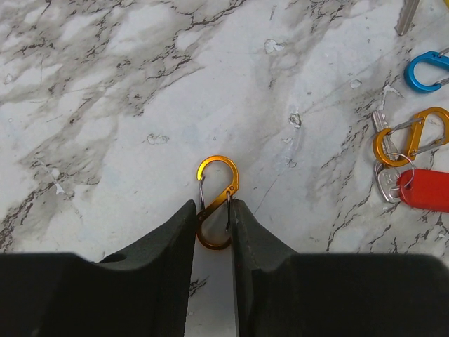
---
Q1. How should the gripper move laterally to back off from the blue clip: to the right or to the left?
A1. left

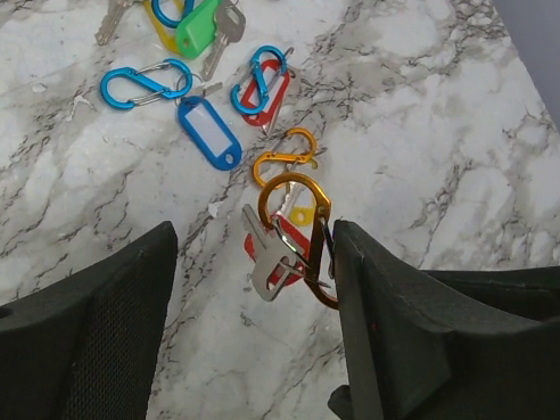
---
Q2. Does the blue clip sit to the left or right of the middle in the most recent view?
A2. left

